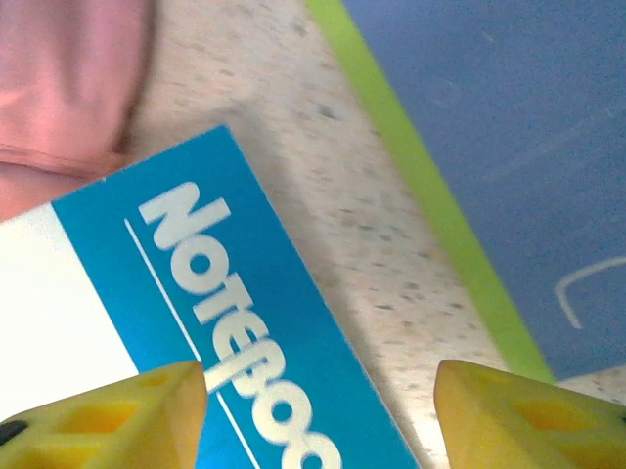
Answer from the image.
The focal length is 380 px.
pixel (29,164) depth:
15 centimetres
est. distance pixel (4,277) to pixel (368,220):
12 centimetres
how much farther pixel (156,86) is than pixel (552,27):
8 centimetres
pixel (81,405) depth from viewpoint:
7 centimetres
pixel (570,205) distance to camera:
10 centimetres
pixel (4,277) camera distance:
13 centimetres
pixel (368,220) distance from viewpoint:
13 centimetres
